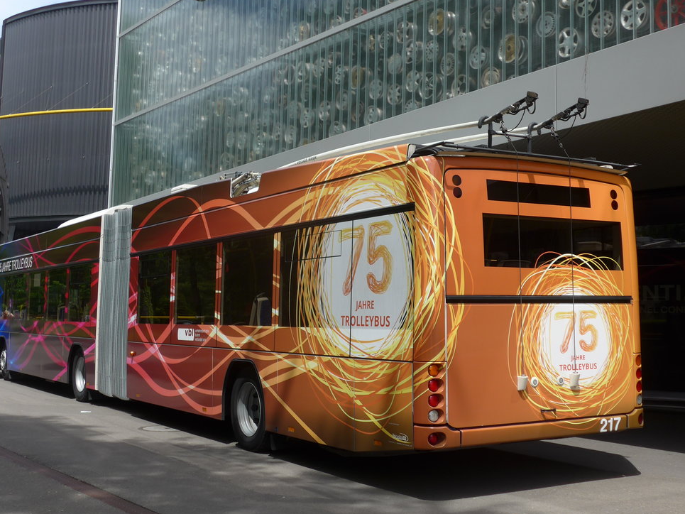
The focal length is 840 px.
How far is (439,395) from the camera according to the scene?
23.3 ft

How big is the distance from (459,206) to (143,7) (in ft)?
70.5

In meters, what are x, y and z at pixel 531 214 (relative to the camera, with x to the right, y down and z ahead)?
(1.75, -0.40, 7.82)

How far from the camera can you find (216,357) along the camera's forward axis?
10386 millimetres

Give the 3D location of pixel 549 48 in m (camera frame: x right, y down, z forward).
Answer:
(2.99, -3.01, 12.16)

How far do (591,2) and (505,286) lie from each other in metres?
5.82

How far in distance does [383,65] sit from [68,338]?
7760 millimetres

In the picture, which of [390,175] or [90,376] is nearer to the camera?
[390,175]

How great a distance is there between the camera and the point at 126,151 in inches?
1027

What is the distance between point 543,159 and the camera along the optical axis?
7964 mm

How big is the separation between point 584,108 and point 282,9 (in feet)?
39.4

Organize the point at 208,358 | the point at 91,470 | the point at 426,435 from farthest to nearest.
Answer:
the point at 208,358 → the point at 91,470 → the point at 426,435

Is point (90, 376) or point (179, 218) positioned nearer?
point (179, 218)

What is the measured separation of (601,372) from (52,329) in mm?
11578

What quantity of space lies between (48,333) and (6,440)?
21.0 ft

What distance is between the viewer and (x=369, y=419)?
7.56 meters

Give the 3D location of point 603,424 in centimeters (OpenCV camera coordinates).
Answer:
(246, 159, 797)

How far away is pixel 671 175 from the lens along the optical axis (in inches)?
552

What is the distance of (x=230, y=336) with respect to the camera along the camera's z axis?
33.0 ft

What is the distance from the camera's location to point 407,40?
1536cm

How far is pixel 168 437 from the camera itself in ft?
36.3

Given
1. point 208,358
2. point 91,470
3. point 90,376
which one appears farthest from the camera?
point 90,376

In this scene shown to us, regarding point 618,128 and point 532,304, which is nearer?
point 532,304
